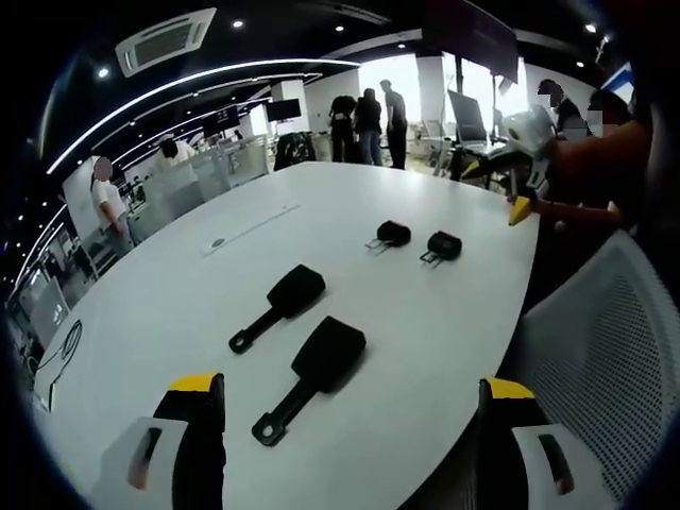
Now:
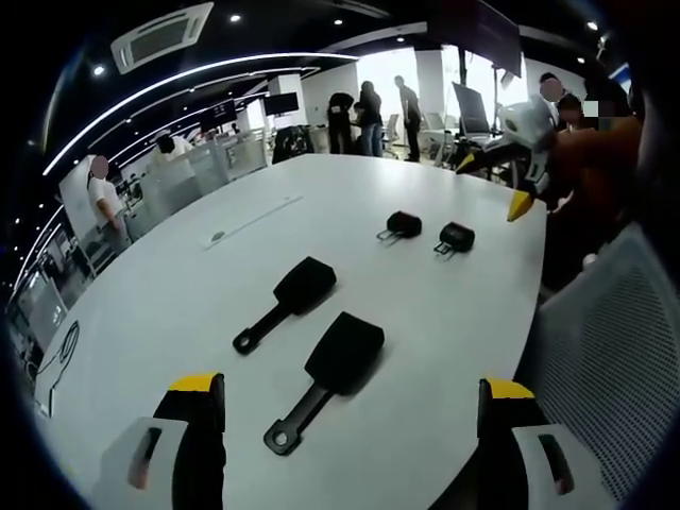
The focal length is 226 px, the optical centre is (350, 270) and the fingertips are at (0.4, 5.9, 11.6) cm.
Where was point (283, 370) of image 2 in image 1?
[272, 368]
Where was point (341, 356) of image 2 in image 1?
[323, 356]
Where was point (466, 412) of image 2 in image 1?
[444, 412]
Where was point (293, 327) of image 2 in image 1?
[285, 330]
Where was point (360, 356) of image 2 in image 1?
[343, 357]
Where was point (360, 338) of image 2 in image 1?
[343, 340]
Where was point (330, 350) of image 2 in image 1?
[315, 351]
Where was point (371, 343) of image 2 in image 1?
[353, 345]
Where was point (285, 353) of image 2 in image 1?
[275, 352]
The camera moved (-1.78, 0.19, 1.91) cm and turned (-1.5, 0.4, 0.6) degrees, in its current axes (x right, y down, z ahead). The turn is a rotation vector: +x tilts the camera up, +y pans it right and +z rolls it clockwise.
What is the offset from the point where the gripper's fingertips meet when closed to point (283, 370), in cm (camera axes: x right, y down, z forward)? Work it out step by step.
Match in image 1: (272, 368)
Lens distortion: too large to triangulate
Estimated depth ≈ 21.5 cm
Right of the camera ≈ -7.1 cm
Down from the camera ≈ 10.6 cm
Offset = (right, down, depth) − fingertips = (-7.1, 10.6, 21.5) − (0.4, 5.9, 11.6) = (-7.5, 4.7, 9.9) cm
Would the fingertips close on that exact spot? no
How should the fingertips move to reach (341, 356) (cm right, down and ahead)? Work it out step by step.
Match in image 1: (323, 356)
Lens distortion: too large to triangulate
Estimated depth ≈ 19.1 cm
Right of the camera ≈ -0.8 cm
Down from the camera ≈ 7.7 cm
Offset = (right, down, depth) − fingertips = (-0.8, 7.7, 19.1) − (0.4, 5.9, 11.6) = (-1.2, 1.8, 7.5) cm
Would the fingertips close on that exact spot? no
